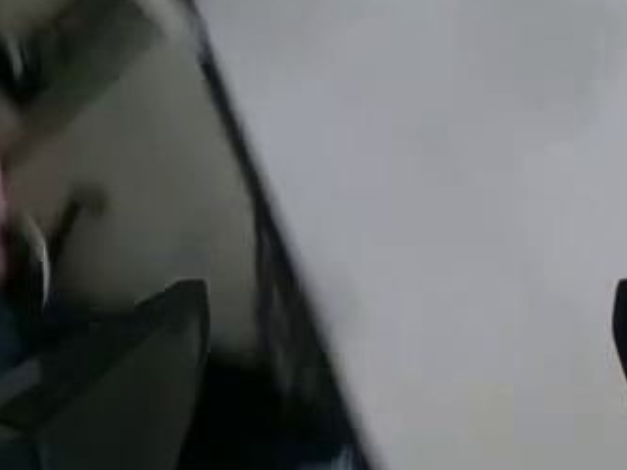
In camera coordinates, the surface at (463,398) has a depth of 0.452 m.
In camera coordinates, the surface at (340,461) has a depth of 0.501 m.
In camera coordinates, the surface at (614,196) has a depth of 0.411 m.
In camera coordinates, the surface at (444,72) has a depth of 0.497 m.
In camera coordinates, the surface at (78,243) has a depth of 1.775 m.
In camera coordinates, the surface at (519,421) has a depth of 0.427 m.
